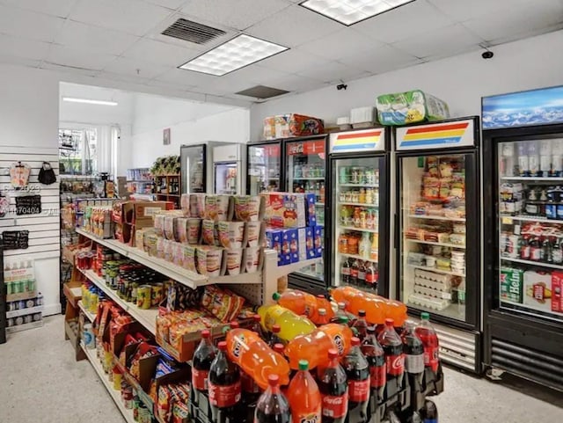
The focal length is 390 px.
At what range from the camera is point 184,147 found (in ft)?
21.9

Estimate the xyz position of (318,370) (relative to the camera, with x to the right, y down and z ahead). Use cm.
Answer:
(15, 64, 154)

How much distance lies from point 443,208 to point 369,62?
1843mm

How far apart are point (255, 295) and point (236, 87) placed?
4089 millimetres

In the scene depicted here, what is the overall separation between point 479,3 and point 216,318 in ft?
9.77

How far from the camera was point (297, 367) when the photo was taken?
1.49 metres

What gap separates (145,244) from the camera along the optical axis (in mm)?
2566

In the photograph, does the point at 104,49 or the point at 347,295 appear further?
the point at 104,49

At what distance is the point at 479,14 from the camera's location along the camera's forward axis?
123 inches

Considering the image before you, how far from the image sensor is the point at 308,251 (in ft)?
8.29

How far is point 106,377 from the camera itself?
3166 millimetres

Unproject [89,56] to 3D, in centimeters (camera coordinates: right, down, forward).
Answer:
(-214, -172, 430)

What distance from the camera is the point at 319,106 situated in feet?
18.1

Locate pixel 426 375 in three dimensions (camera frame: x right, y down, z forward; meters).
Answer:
(0.71, 0.81, 1.91)

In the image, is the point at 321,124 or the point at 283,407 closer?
the point at 283,407

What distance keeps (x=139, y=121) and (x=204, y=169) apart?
545cm

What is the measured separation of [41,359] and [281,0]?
13.0 ft

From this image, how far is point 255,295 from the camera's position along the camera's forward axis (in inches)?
88.3

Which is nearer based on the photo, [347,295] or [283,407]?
[283,407]

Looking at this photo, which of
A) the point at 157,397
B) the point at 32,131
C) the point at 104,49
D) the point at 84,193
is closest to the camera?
the point at 157,397

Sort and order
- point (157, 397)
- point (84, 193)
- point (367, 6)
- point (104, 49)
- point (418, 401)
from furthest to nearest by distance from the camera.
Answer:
point (84, 193) > point (104, 49) > point (367, 6) > point (157, 397) > point (418, 401)

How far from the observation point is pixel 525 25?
10.8 ft

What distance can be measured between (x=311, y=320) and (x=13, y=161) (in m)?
4.51
